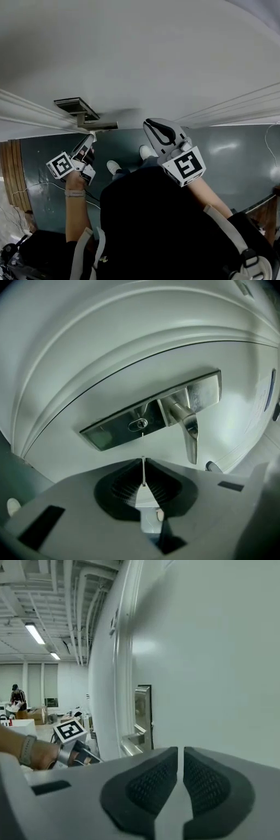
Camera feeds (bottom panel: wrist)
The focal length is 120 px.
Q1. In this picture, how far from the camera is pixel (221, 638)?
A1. The distance between the lens and pixel (221, 638) is 10.6 cm.

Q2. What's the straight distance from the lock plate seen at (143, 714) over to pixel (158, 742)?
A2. The distance of the lock plate seen at (143, 714) from pixel (158, 742) is about 7.1 cm.

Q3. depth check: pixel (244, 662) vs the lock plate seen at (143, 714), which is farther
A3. Between pixel (244, 662) and the lock plate seen at (143, 714), the object deeper in the scene is the lock plate seen at (143, 714).

